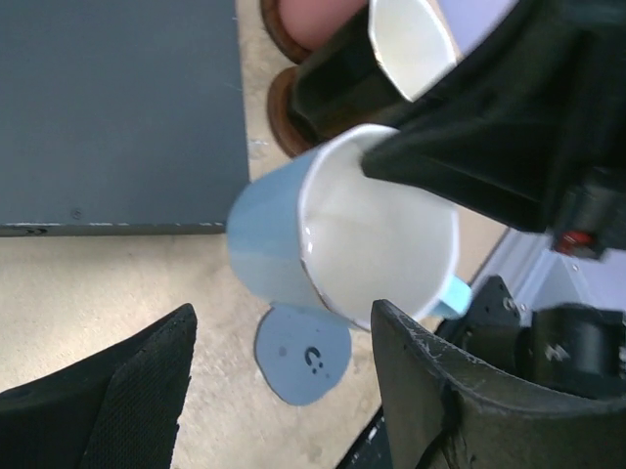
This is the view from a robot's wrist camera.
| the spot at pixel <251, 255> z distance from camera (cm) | 18.9 |
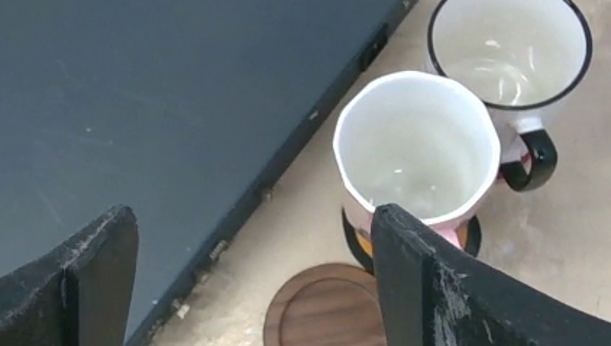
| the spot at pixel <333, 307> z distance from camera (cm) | 40.4 |
